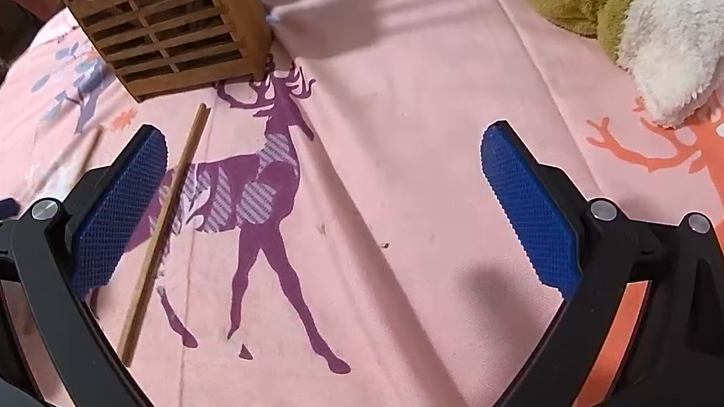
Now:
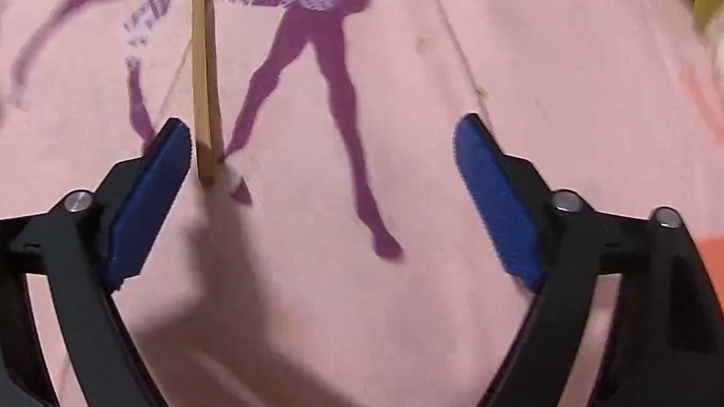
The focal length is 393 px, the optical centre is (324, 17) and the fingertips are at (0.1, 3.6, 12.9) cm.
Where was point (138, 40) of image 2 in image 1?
[159, 274]
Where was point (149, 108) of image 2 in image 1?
[178, 315]
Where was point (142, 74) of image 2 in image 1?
[168, 296]
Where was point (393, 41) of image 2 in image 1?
[313, 230]
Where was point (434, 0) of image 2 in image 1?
[336, 184]
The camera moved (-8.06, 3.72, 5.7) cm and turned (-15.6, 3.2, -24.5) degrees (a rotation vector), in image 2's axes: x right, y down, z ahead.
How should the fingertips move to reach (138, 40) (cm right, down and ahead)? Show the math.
Same point in image 1: (159, 274)
Lens distortion: too large to triangulate
Estimated depth: about 15.7 cm
Right of the camera: about -8.1 cm
Down from the camera: about 1.0 cm
From the fingertips = (right, down, depth) - fingertips = (-8.1, 1.0, 15.7) - (0.1, 3.6, 12.9) = (-8.2, -2.6, 2.8) cm
Between the fingers? no
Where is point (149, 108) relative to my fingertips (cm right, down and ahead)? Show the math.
Same point in image 1: (178, 315)
Lens distortion: too large to triangulate
Estimated depth: about 13.7 cm
Right of the camera: about -6.7 cm
Down from the camera: about 3.5 cm
From the fingertips = (right, down, depth) - fingertips = (-6.7, 3.5, 13.7) - (0.1, 3.6, 12.9) = (-6.8, -0.1, 0.8) cm
Between the fingers? no
